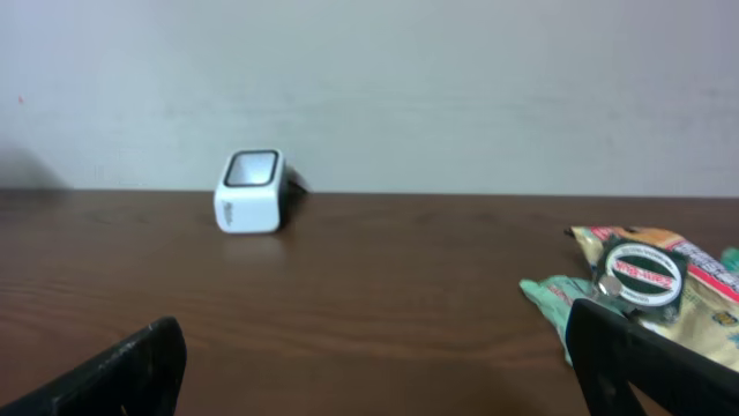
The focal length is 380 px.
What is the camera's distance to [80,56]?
578 millimetres

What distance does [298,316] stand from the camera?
379 millimetres

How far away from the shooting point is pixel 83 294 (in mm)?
421

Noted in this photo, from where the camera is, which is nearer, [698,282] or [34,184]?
[698,282]

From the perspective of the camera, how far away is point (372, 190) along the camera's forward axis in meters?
0.640

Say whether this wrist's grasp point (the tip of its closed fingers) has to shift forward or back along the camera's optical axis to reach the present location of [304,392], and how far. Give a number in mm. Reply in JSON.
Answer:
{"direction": "forward", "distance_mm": 204}

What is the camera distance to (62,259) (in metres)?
0.488

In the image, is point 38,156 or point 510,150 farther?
point 38,156

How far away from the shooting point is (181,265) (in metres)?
0.467

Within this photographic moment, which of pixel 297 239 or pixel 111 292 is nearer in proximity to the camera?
pixel 111 292

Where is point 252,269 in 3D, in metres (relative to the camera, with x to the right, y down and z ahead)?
(-0.138, 0.077, 0.454)

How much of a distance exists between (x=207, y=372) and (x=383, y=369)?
0.152 metres

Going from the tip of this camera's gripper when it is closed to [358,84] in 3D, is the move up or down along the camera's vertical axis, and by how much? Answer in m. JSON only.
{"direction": "up", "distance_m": 0.215}

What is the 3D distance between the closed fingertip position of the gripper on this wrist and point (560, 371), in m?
0.284

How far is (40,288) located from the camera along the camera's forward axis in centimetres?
43.5

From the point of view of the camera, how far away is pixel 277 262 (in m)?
0.465

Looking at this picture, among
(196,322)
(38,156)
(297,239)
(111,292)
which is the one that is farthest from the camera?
(38,156)

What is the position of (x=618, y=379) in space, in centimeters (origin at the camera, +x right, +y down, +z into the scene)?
(5.1, 3.5, 7.5)

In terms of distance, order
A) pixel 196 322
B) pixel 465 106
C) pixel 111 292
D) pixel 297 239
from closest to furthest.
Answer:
pixel 196 322
pixel 111 292
pixel 297 239
pixel 465 106

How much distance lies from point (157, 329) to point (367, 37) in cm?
51.3

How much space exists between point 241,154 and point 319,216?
0.487 feet

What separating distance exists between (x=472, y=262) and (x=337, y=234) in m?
0.186

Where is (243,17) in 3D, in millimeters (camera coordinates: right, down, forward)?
(-174, -266, 525)

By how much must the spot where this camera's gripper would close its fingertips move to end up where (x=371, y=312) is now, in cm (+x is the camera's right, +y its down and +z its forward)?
(0.5, 7.3, 28.4)

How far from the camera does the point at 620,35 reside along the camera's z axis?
19.50 inches

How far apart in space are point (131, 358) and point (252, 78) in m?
0.558

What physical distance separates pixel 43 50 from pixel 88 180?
0.224 meters
